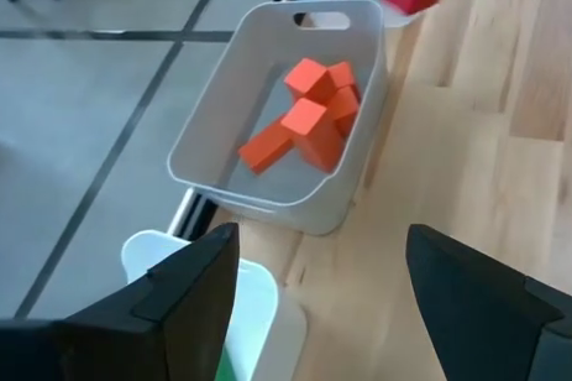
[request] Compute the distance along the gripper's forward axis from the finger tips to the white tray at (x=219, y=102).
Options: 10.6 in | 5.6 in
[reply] 10.6 in
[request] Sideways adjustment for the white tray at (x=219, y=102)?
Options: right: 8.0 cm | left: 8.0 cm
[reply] left: 8.0 cm
